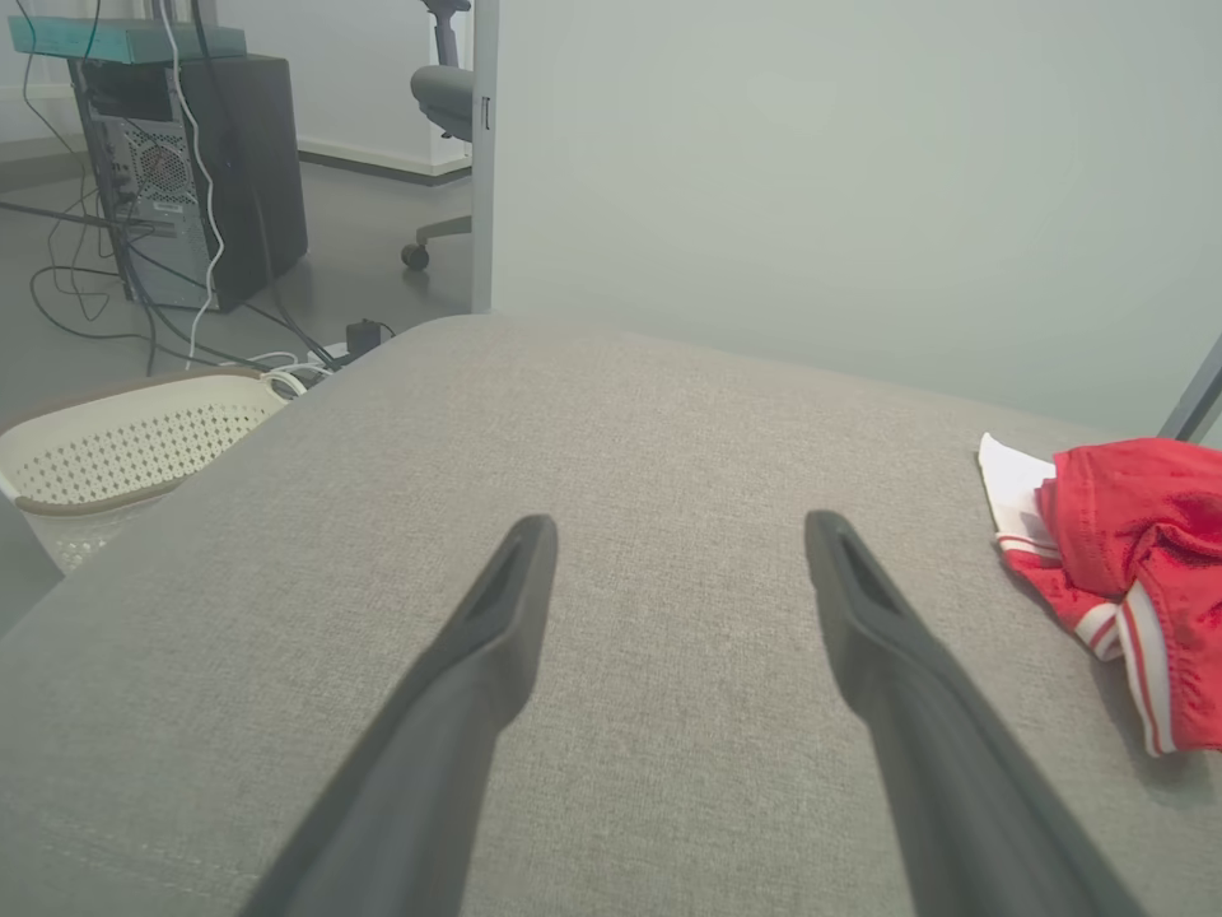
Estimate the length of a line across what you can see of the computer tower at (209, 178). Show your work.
Actual size ≈ 41.7 cm
Opposite edges: (98, 191), (298, 168)
Size in pixels = √((298 − 98)² + (191 − 168)²) = 201 px
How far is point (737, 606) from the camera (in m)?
0.280
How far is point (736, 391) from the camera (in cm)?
46.8
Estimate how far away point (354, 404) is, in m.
0.388
